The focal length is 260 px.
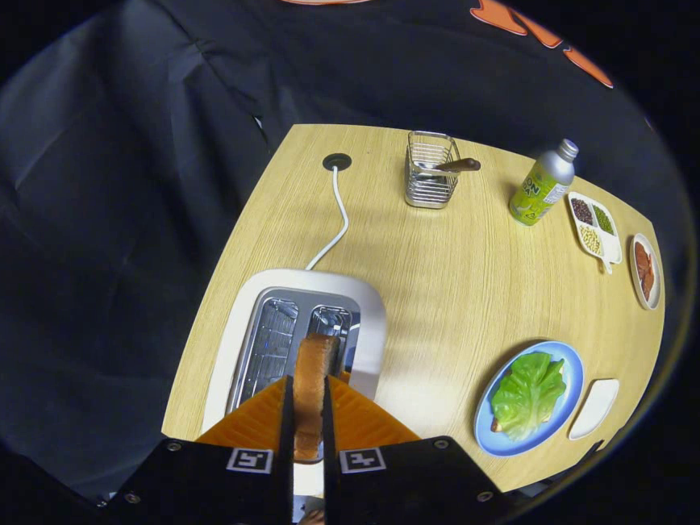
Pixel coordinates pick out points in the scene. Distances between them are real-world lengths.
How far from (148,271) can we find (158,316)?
0.546 ft

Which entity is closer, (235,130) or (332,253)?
(332,253)

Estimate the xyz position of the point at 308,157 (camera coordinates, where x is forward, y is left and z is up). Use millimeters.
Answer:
(519, 81, 258)

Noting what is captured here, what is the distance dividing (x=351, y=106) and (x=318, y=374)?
80.1cm

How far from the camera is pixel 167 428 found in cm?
28.4

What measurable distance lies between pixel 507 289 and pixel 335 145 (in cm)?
46.7

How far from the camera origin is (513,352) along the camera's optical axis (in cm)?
31.3

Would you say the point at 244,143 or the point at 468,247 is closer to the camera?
the point at 468,247

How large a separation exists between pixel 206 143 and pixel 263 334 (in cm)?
73.3

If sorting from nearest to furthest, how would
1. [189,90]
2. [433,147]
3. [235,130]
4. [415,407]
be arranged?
1. [415,407]
2. [433,147]
3. [189,90]
4. [235,130]

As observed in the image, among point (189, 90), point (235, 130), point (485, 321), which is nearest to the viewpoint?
point (485, 321)

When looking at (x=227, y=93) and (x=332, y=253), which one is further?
(x=227, y=93)

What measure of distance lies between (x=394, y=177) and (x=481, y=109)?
0.340m

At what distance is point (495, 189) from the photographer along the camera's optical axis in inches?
17.29

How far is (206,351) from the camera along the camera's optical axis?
347 mm

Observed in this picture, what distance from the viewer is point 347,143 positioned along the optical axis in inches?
20.76

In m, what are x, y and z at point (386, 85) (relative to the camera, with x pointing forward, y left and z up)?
(0.529, -0.117, 0.517)

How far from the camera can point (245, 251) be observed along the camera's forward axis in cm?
42.8

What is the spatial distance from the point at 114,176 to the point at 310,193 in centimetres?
49.6

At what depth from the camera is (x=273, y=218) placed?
0.455 metres

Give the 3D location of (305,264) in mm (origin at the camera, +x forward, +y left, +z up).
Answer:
(406, 69, -3)

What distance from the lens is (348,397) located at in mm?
113

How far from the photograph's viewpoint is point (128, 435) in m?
0.418
